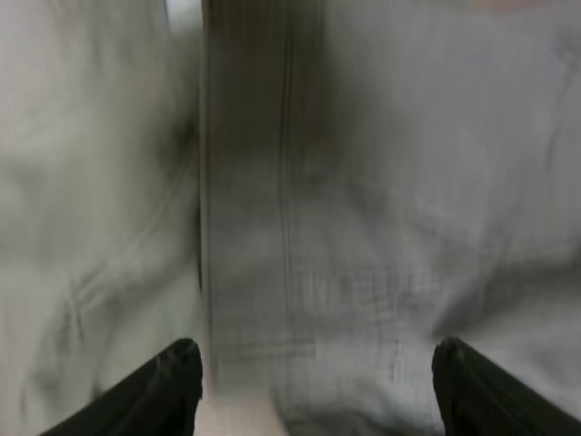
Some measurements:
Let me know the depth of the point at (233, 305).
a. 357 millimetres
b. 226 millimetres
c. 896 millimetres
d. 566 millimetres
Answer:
b
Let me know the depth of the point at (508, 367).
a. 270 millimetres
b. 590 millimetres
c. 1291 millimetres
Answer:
a
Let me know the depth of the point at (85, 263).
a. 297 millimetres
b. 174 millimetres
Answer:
b
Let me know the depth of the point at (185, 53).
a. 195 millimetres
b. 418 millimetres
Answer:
a
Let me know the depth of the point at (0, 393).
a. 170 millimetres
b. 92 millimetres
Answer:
a
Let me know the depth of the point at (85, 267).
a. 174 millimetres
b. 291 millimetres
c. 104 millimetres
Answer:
a
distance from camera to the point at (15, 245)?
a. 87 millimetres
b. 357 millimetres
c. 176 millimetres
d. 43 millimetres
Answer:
c
